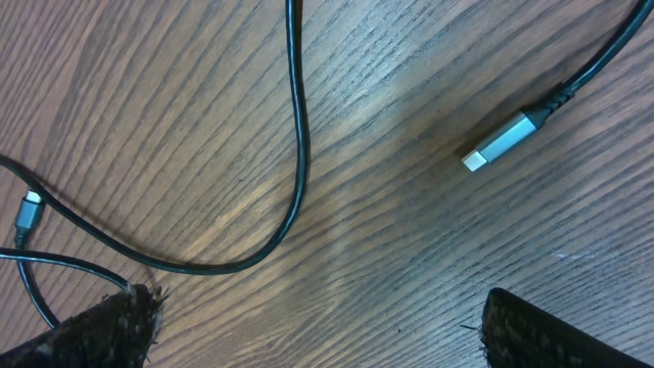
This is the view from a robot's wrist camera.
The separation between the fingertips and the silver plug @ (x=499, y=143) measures 87 millimetres.
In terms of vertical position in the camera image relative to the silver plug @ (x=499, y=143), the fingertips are further down.
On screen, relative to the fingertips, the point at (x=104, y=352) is lower.
